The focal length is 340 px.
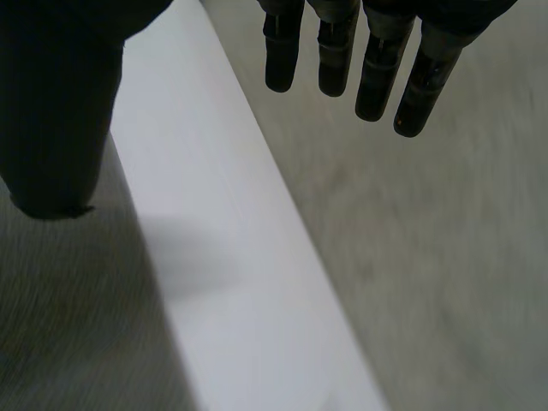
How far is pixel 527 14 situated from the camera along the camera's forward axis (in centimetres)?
54.5

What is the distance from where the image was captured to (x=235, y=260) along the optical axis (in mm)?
409

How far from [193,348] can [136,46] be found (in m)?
0.389

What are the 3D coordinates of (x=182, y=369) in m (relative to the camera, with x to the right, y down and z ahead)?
(-0.072, 0.136, 0.273)

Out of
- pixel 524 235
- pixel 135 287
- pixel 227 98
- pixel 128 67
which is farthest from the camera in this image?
pixel 227 98

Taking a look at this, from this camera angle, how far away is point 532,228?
50.6 centimetres

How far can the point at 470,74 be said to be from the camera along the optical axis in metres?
0.572

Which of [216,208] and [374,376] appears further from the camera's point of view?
[374,376]

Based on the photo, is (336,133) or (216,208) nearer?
(216,208)

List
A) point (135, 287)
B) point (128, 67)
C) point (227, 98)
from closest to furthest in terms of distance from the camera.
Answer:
point (135, 287), point (128, 67), point (227, 98)

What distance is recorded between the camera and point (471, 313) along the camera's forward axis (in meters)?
0.528

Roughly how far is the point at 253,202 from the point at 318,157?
21.3cm

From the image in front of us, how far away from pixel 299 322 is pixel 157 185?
0.281m

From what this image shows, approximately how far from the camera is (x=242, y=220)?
47.6cm

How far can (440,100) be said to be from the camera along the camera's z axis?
58.7 cm

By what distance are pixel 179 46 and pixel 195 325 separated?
471 millimetres

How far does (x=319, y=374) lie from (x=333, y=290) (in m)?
0.189

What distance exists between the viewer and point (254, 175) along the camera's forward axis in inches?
23.45

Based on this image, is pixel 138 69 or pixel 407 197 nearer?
pixel 138 69

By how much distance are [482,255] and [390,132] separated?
0.260m

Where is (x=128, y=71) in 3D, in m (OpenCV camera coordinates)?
(-0.172, -0.159, 0.406)

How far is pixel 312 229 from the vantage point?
0.669 meters

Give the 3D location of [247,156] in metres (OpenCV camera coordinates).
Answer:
(-0.043, -0.083, 0.606)
